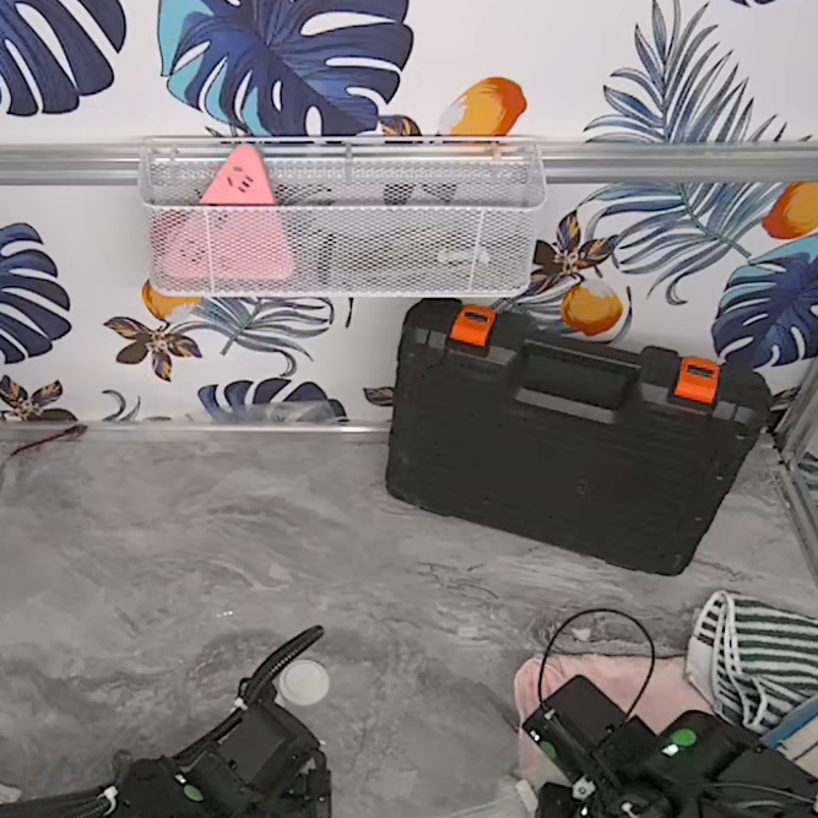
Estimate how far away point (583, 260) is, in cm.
106.9
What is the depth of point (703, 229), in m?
1.030
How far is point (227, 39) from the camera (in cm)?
86.7
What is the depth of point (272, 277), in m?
0.922
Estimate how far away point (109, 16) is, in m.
0.850
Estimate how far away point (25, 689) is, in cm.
99.7
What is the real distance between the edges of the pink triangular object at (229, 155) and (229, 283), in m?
0.123
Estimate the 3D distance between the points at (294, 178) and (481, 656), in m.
0.547
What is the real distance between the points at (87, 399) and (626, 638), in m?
0.760
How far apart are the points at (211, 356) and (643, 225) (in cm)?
53.8
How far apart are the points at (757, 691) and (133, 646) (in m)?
0.658
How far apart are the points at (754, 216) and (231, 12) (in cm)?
60.9
